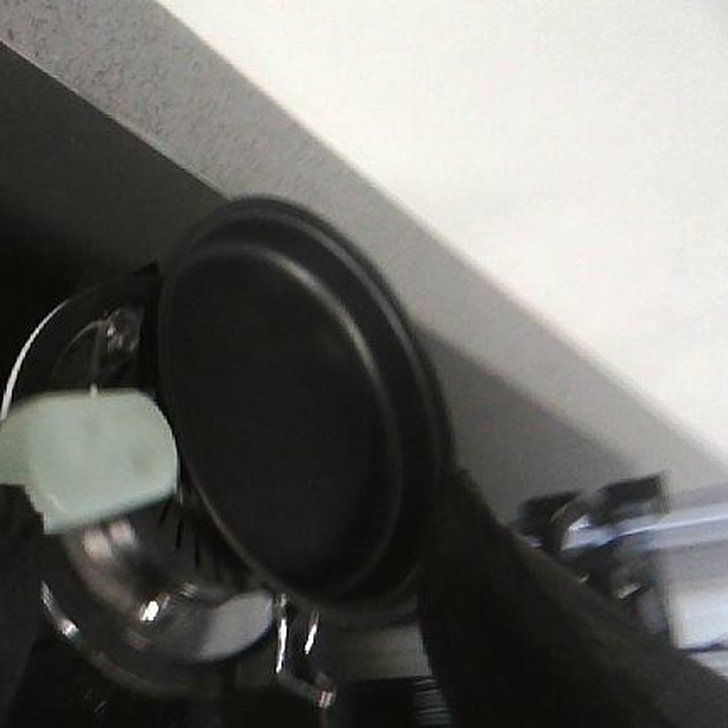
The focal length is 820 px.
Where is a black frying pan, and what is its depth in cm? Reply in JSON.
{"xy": [305, 408], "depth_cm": 34.1}
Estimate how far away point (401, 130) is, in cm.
54.2
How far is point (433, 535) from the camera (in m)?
0.11
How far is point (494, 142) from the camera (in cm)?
55.1
